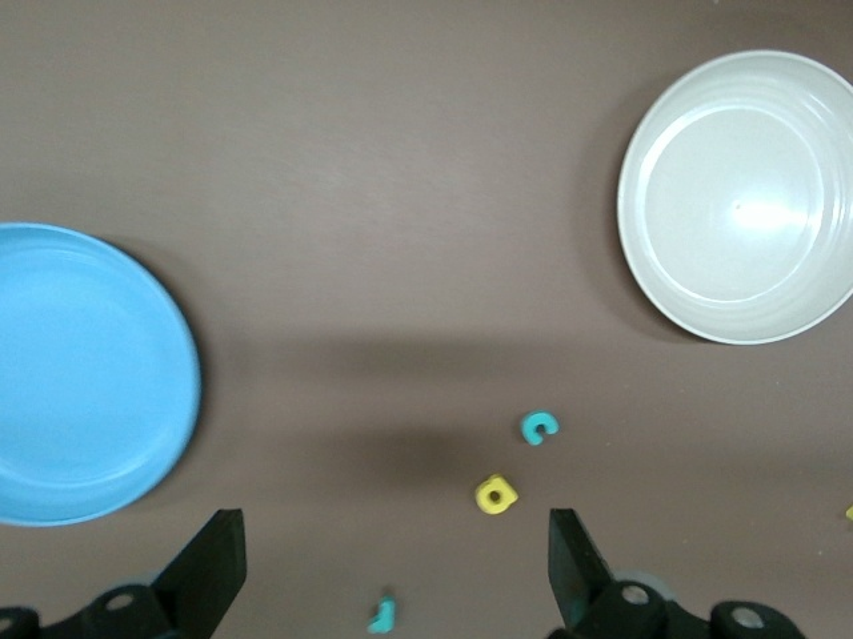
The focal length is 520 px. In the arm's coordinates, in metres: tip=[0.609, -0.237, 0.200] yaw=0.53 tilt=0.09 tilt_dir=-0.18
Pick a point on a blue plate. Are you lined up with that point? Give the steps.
Blue plate: pixel (99, 358)
Where the gripper would land: (396, 369)
Offset right in the picture ≈ -0.201 m
Offset up in the picture ≈ 0.015 m
Picture right, in the arm's axes = (cos(yaw), sin(yaw)) = (cos(0.53), sin(0.53)) = (0.863, 0.506)
Picture up, in the arm's axes = (-sin(yaw), cos(yaw)) = (-0.506, 0.863)
Move = offset right · picture right + offset up · picture up = -0.201 · (0.863, 0.506) + 0.015 · (-0.506, 0.863) = (-0.181, -0.089) m
Target = tip + move = (0.609, -0.237) + (-0.181, -0.089) = (0.428, -0.326) m
Distance to move = √((-0.181)² + (-0.089)²) = 0.202 m
Lined up (within 0.02 m)? 0.202 ≥ 0.02, so no
